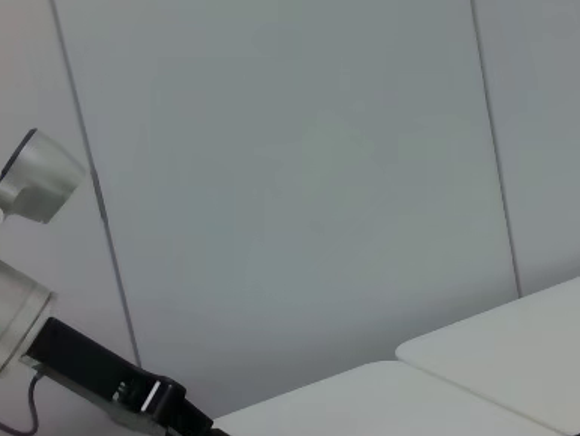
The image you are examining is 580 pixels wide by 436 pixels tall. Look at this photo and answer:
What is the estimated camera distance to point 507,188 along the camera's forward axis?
92.2 centimetres

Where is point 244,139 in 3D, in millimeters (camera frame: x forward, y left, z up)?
(819, 41, 71)

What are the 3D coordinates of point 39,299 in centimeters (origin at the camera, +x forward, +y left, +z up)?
(50.3, 13.6, -4.4)

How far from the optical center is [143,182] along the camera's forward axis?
2.606ft

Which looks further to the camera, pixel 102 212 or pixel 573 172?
pixel 573 172

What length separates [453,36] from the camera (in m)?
0.875

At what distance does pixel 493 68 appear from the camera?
2.939 feet

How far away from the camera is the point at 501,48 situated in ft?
2.936

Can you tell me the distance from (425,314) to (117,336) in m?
0.303

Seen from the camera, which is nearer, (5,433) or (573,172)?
(5,433)

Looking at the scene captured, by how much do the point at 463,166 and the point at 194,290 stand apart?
0.293 meters

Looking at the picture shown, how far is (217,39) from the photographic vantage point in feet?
2.613

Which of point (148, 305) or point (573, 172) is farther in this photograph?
point (573, 172)

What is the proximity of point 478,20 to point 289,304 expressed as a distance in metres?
0.333

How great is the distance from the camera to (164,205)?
803 mm

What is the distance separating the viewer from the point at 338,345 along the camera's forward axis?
0.880 m

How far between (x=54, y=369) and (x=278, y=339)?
372 mm

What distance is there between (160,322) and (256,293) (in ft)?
0.299

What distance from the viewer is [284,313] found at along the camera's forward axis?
0.856 metres

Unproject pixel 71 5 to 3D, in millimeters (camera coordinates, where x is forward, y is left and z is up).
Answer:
(753, 181, 176)

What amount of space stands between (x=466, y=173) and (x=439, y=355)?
19.4 cm
